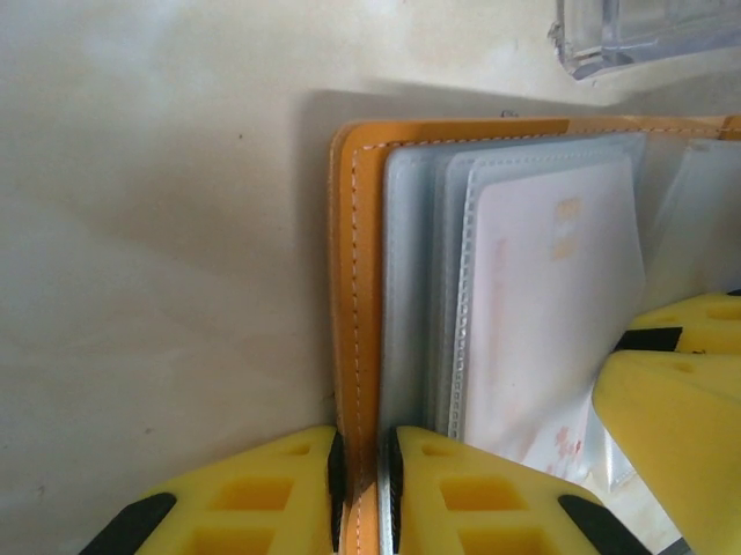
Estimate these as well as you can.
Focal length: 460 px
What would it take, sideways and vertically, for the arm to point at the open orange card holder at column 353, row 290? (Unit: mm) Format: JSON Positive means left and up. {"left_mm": 2, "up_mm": 37}
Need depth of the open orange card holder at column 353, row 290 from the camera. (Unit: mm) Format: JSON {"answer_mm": 77}
